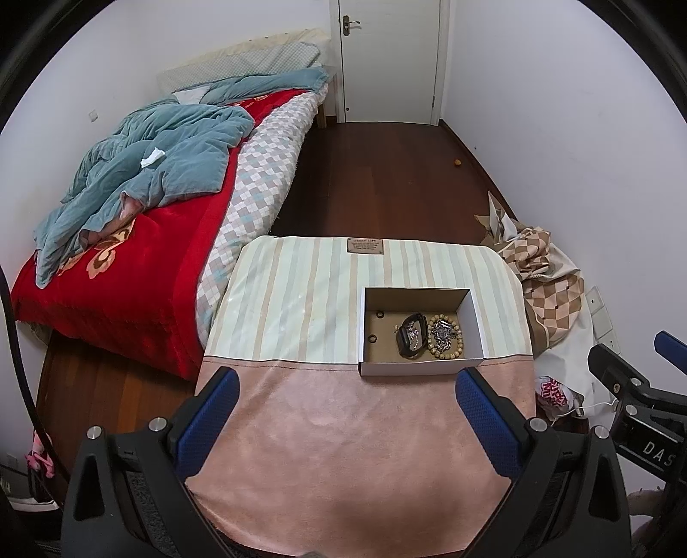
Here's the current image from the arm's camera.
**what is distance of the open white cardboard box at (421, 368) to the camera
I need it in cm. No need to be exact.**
It's 35 cm away.

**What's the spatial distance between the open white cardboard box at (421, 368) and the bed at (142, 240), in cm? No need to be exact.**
About 69 cm, straight-line.

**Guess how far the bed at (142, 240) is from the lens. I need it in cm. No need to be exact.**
Close to 52 cm.

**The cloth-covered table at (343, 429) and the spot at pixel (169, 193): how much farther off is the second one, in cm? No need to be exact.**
Roughly 24 cm.

